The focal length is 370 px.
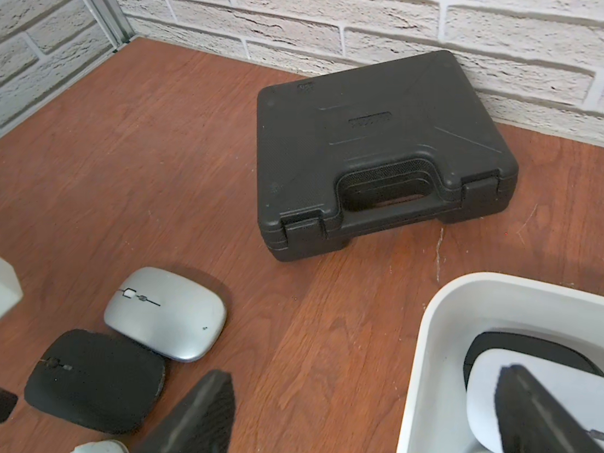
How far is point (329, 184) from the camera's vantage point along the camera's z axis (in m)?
0.328

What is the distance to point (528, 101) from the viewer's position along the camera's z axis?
38.1 cm

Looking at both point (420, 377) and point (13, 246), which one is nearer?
point (420, 377)

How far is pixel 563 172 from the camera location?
1.130 feet

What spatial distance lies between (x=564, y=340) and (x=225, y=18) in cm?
59.9

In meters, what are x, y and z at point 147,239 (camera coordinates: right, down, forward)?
(-0.158, 0.009, 0.429)

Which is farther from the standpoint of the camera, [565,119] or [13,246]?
[13,246]

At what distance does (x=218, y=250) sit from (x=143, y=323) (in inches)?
3.39

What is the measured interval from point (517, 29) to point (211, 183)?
377mm

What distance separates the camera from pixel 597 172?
1.097 ft

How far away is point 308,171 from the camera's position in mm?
339

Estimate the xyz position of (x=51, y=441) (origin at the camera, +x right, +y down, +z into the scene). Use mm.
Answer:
(-186, 150, 343)

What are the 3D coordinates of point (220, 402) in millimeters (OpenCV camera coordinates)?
(-17, 36, 94)

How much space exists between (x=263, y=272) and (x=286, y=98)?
0.575 feet

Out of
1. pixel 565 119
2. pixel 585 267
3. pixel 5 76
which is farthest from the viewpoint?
pixel 5 76

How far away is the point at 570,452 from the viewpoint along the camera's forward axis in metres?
0.067

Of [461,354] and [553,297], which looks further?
[461,354]

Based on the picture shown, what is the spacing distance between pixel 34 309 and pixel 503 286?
0.427 meters

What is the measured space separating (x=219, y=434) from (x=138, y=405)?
270 millimetres

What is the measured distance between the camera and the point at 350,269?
1.144 ft

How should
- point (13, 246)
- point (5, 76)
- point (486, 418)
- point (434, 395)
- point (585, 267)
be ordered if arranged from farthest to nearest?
point (5, 76), point (13, 246), point (585, 267), point (434, 395), point (486, 418)

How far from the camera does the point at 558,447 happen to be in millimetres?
71

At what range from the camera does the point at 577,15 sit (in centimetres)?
29.7
